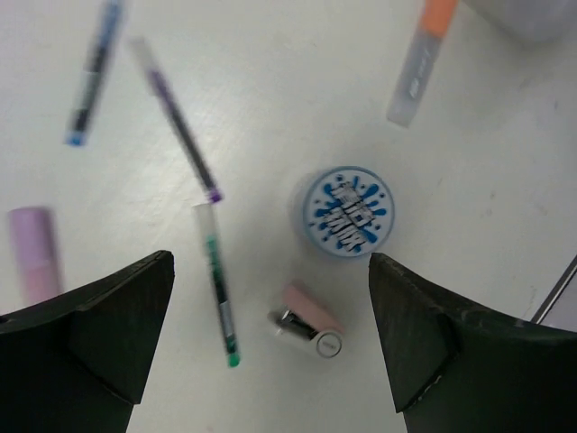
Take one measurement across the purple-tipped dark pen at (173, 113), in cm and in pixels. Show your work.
Actual size ≈ 14.2 cm
Edges: (136, 39), (217, 201)
Size in pixels = √((217 - 136)² + (201 - 39)²) = 181 px
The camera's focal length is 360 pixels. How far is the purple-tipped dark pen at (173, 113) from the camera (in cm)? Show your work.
Distance = focal length × actual size / size in pixels = 360 × 14.2 / 181 = 28.2 cm
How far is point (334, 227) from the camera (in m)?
0.237
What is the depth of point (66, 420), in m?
0.081
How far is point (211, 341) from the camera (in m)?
0.306
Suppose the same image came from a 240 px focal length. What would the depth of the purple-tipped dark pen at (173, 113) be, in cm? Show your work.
Distance = focal length × actual size / size in pixels = 240 × 14.2 / 181 = 18.8 cm
